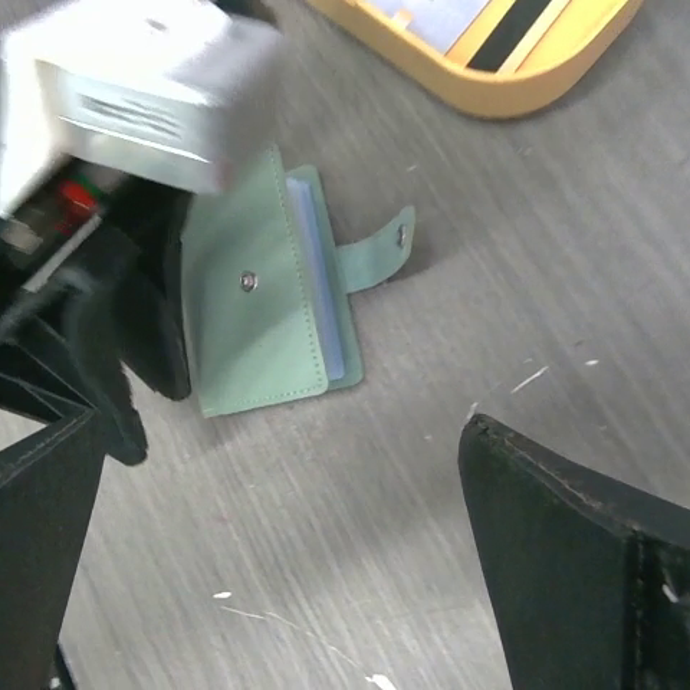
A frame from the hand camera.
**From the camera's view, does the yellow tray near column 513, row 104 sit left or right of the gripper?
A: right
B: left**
A

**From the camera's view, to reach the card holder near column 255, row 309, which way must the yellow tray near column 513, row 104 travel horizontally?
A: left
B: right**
A

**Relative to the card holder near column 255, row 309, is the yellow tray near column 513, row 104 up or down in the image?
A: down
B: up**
B

